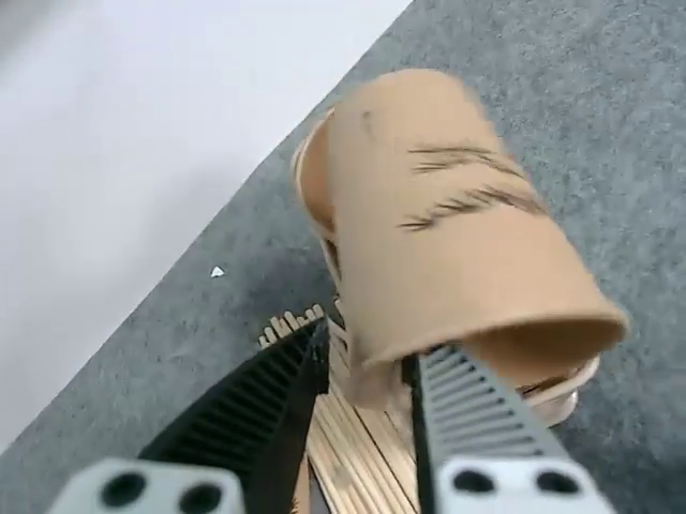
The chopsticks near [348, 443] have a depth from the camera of 32.4 cm.
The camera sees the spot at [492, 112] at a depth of 37.7 cm.
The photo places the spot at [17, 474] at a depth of 42.2 cm.
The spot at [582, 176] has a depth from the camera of 33.3 cm.
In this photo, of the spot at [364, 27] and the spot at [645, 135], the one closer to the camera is the spot at [645, 135].
